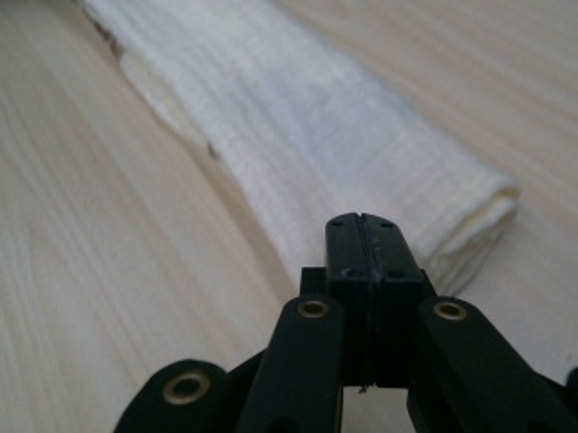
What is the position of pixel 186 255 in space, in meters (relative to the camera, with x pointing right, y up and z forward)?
(-0.036, -0.014, 0.144)

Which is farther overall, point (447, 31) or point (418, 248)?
point (447, 31)

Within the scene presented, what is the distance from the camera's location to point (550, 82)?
0.16m

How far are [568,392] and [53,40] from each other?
0.869 feet

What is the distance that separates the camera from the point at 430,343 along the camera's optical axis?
6.3cm

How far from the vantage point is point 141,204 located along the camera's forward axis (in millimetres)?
158

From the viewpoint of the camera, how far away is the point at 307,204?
0.422 feet

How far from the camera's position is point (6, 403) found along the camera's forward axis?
0.419 feet

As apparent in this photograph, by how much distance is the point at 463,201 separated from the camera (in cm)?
11.0

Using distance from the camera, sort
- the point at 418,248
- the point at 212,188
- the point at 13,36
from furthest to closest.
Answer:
the point at 13,36, the point at 212,188, the point at 418,248

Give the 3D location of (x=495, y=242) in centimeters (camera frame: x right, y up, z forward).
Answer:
(6.4, -0.8, 11.7)

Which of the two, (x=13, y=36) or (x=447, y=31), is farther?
(x=13, y=36)

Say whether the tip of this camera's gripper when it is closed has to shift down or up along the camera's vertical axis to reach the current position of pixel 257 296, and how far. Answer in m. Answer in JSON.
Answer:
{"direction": "down", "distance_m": 0.020}

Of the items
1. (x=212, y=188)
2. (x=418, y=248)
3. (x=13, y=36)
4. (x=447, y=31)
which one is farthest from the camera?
(x=13, y=36)

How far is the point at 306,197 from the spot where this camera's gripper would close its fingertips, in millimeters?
26

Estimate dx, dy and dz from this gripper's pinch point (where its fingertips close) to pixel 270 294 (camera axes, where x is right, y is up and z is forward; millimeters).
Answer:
(-23, -19, 17)

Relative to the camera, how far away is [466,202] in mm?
109

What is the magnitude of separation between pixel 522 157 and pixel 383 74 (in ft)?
0.23

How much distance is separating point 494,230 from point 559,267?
0.04 meters

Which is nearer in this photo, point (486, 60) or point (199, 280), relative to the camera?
point (199, 280)

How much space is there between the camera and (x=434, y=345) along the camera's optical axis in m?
0.06

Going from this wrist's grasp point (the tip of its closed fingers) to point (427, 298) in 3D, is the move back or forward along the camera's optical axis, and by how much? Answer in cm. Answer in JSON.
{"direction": "back", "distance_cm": 3.9}

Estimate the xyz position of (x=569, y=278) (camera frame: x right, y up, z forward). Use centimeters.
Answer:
(9.1, -2.0, 11.9)

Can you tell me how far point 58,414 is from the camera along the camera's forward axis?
4.86 inches

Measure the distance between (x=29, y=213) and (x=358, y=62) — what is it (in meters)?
0.15

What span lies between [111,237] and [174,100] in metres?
0.07

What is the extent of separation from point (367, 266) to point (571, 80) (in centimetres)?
14.9
